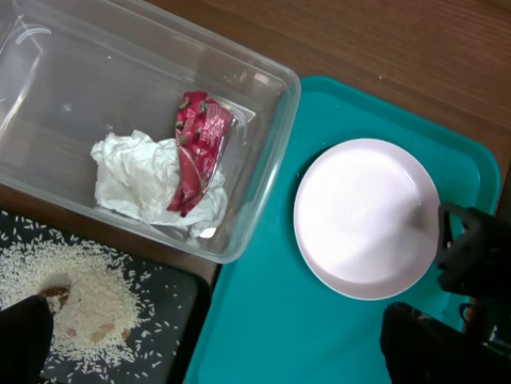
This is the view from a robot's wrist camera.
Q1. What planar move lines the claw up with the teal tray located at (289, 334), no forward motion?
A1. Right by 3.2 inches, down by 9.8 inches.

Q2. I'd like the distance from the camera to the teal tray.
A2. About 15.6 inches.

